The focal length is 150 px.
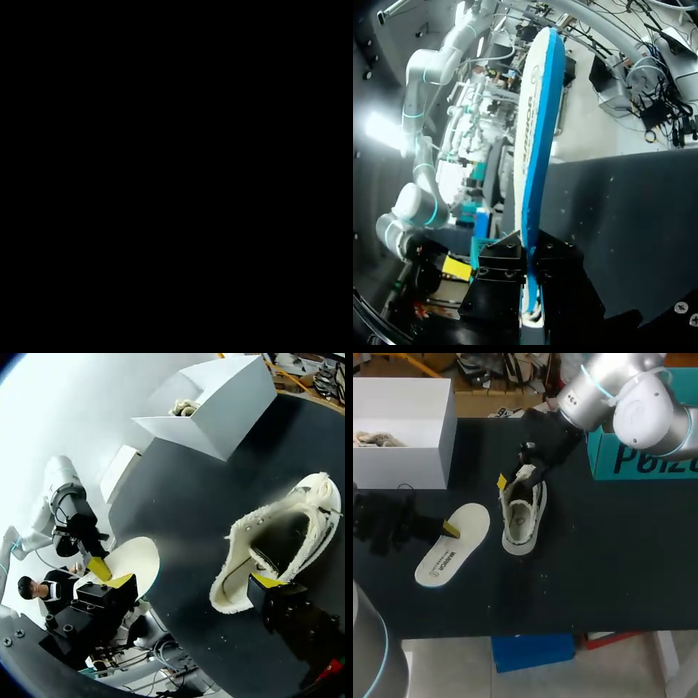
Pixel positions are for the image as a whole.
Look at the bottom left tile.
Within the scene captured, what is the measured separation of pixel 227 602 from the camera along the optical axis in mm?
209

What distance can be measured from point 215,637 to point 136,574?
198 mm

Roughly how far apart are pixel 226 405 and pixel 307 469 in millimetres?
193

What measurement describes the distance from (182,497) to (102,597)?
31.5cm

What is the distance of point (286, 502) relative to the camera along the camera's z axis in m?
0.135

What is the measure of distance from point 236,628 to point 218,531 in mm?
188

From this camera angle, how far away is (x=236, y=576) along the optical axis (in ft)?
0.726

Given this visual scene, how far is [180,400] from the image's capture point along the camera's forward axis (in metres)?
0.342

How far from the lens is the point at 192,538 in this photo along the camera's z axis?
1.022 feet

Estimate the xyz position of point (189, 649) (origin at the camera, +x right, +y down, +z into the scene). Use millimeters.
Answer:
(27, 271, 249)

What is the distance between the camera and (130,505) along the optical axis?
51.2 centimetres

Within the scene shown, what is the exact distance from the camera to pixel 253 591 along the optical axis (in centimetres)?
8.8

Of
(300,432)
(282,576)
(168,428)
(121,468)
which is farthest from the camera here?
(121,468)

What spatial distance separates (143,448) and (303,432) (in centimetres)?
139.6

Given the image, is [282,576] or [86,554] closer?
[282,576]

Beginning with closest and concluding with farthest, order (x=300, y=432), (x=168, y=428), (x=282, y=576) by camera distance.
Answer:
(x=282, y=576) < (x=300, y=432) < (x=168, y=428)

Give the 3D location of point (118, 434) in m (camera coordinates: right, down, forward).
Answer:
(-0.512, -0.807, 1.136)

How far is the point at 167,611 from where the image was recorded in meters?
0.311

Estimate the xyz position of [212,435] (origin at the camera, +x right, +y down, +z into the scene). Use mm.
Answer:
(71, -169, 242)

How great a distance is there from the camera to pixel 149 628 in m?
0.874

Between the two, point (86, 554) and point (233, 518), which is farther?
point (233, 518)

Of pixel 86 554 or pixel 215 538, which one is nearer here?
pixel 86 554

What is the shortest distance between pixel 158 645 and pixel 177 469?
3.594 feet
